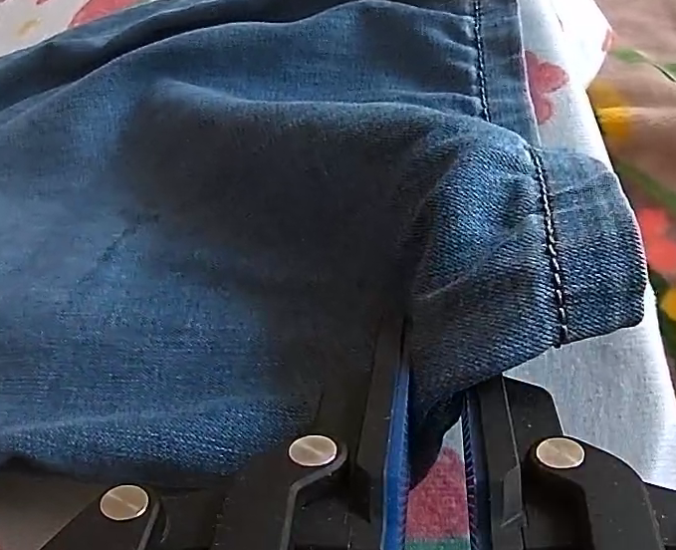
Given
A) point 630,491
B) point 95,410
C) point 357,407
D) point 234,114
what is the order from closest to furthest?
point 630,491 < point 357,407 < point 95,410 < point 234,114

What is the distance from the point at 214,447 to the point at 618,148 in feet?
1.513

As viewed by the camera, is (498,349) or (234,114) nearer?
(498,349)

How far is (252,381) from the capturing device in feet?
0.471

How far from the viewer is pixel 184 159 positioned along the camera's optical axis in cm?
18.5

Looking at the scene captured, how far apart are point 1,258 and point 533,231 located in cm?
16.4

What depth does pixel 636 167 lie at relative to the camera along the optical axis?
0.481 meters

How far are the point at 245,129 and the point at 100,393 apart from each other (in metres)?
0.080

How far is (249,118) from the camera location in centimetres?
17.2

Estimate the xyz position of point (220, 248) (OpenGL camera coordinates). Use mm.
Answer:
(-31, 6, -167)

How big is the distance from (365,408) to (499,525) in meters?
0.028

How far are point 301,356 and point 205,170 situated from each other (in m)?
0.065

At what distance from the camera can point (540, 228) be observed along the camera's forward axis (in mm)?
106

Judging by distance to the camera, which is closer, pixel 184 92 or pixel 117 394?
pixel 117 394

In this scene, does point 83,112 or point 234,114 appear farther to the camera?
point 83,112

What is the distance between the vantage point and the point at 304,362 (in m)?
0.143

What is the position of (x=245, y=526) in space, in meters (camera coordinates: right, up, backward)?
(-0.012, -0.030, -0.070)

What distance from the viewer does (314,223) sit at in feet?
0.503

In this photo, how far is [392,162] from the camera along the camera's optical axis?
5.45 inches

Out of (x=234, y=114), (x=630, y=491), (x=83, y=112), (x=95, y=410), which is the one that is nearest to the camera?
(x=630, y=491)

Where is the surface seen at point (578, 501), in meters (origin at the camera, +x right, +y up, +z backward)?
(0.028, -0.029, -0.071)

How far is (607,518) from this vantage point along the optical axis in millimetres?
65

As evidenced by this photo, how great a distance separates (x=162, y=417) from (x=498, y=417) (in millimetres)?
82
